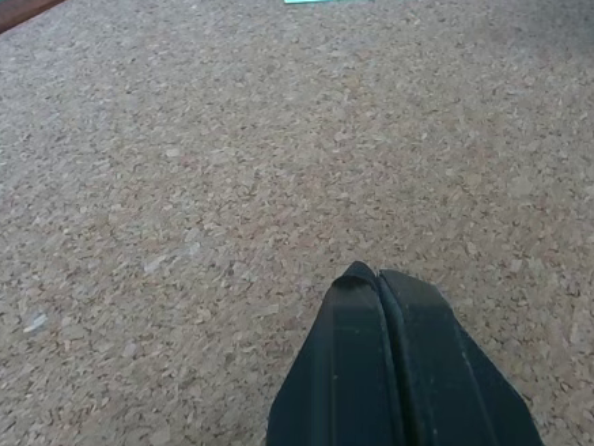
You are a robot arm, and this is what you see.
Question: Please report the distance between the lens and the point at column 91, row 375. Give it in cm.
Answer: 10.1 cm.

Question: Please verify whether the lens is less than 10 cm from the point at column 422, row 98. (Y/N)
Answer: N.

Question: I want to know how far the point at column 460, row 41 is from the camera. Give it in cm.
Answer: 16.8 cm.

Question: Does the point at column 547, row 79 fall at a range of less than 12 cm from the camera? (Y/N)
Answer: N.

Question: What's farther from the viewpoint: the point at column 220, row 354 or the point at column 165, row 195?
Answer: The point at column 165, row 195.

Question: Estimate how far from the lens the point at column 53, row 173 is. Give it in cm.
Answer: 14.1 cm.

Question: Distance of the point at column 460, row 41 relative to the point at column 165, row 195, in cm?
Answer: 10.5 cm.

